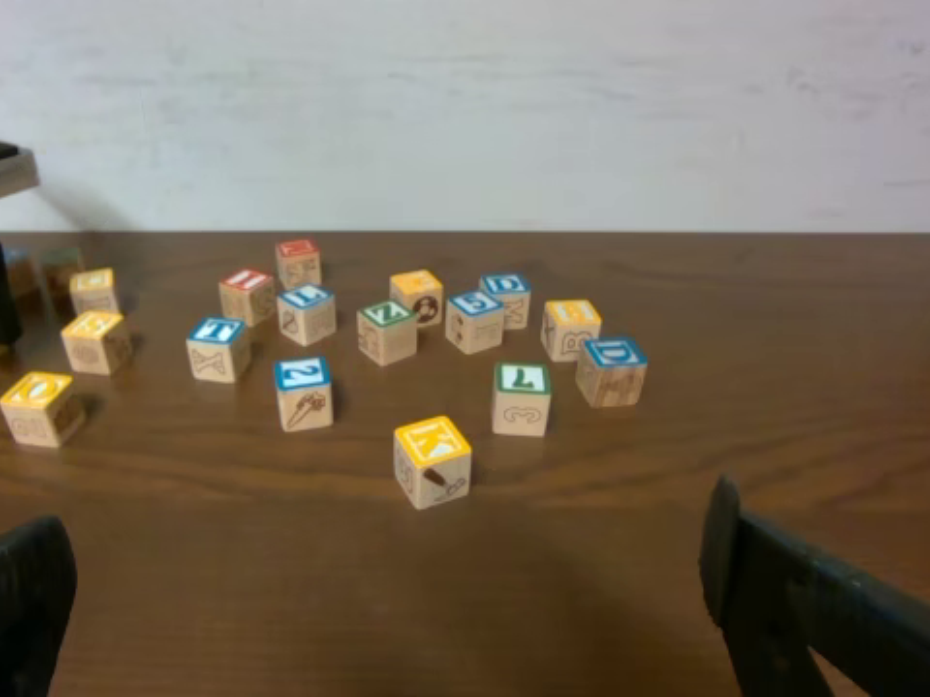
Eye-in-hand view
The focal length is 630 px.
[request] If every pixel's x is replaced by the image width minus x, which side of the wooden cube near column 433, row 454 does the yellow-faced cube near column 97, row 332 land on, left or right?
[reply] right
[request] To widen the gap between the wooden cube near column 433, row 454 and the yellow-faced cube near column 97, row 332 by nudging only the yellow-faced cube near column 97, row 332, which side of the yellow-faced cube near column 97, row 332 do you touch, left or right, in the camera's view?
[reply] right
